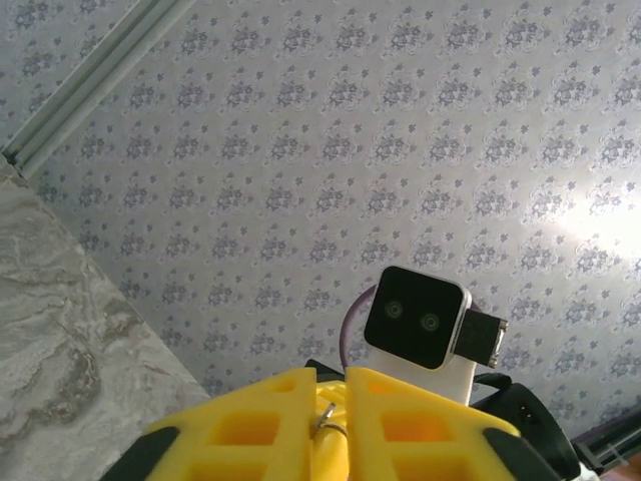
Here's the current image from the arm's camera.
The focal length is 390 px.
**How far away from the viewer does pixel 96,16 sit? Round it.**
59cm

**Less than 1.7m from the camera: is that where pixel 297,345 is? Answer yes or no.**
yes

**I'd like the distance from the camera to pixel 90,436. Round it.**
44cm

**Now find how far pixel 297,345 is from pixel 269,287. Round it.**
11cm

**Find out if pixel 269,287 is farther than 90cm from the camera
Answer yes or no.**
no

